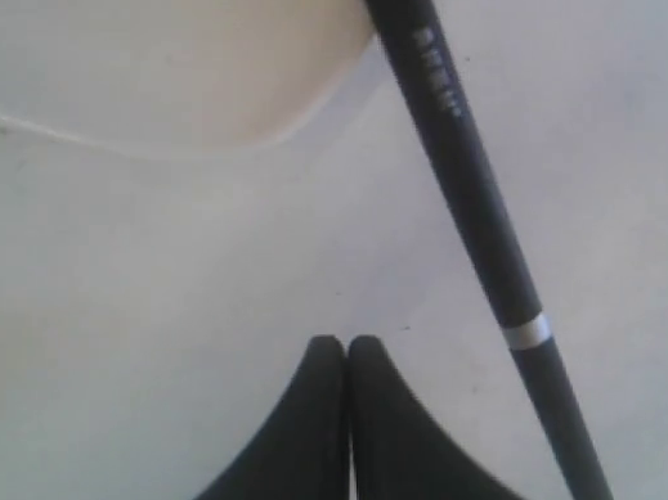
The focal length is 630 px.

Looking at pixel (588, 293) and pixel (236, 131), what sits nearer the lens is pixel (236, 131).
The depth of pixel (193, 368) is 16.2cm.
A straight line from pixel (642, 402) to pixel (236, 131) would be 16.0cm long.
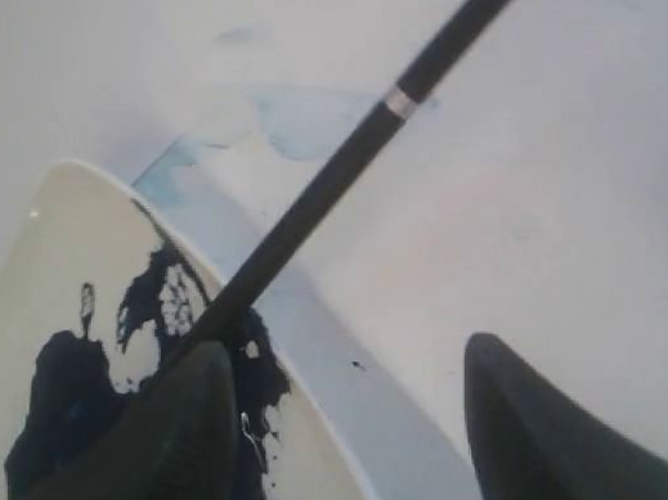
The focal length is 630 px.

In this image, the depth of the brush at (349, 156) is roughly 22.0cm.
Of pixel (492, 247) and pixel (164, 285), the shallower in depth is pixel (492, 247).
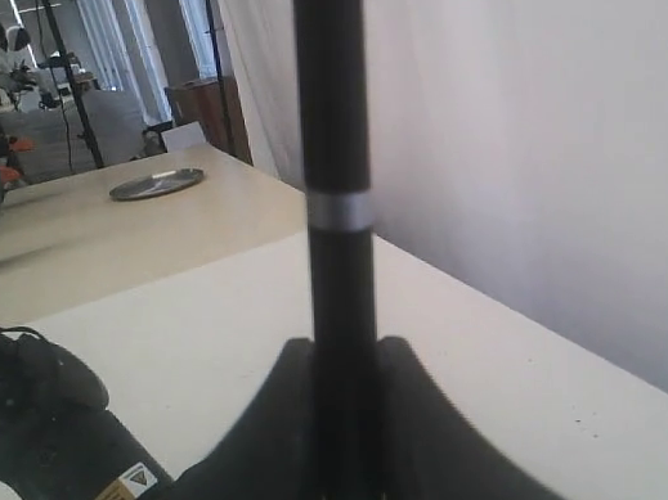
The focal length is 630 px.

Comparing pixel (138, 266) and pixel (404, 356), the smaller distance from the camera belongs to pixel (404, 356).
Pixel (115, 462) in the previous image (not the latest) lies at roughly 8.2cm from the camera.
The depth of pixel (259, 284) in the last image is 94.2cm.
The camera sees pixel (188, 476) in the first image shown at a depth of 17.3cm.
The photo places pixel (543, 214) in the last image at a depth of 73.2cm.
